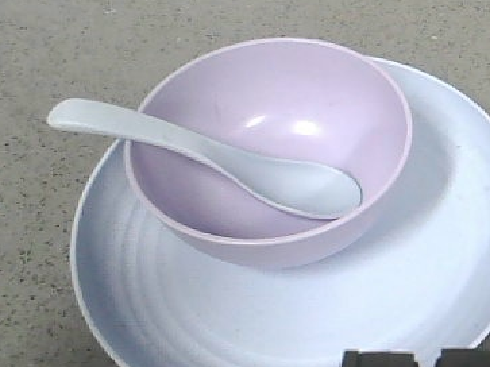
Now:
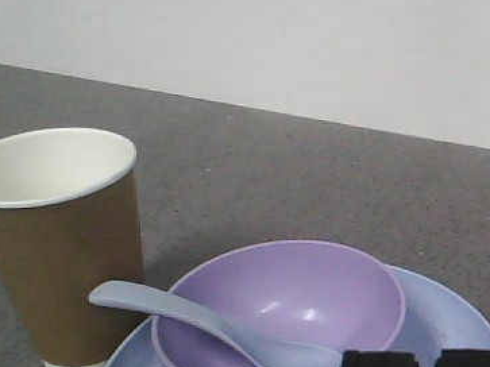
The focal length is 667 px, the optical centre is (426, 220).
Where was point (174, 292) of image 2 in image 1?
[145, 110]
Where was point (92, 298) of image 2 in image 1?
[51, 121]
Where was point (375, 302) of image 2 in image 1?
[379, 116]
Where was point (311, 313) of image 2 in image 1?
[307, 126]
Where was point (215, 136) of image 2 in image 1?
out of view
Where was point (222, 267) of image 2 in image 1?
[200, 72]
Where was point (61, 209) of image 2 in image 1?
out of view
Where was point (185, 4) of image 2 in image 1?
out of view
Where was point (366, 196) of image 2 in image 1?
out of view
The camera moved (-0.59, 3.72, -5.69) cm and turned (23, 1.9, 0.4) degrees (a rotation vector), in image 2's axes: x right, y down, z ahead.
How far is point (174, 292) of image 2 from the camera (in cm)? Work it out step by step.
Same point in image 1: (145, 110)
Lens distortion: small
Corrected for the turn = (145, 110) rotated by (-23, -1.9, -0.4) degrees = (114, 384)
Disparity in y = 384 - 292 = 92 px
Pixels from centre = 384 - 220 = 164 px
Depth = (focal length × move down - pixels from centre × move ahead) / disparity = (667 × 3.72 - 164 × (-5.69)) / 92 = (2481.24 - (-933.16)) / 92 = 3414.4 / 92 = 37.1 cm
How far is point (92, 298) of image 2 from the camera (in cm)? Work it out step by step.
Same point in image 1: (51, 121)
Lens distortion: small
Corrected for the turn = (51, 121) rotated by (-23, -1.9, -0.4) degrees = (12, 397)
Disparity in y = 397 - 298 = 99 px
Pixels from centre = 397 - 220 = 177 px
Depth = (focal length × move down - pixels from centre × move ahead) / disparity = (667 × 3.72 - 177 × (-5.69)) / 99 = (2481.24 - (-1007.13)) / 99 = 3488.37 / 99 = 35.2 cm
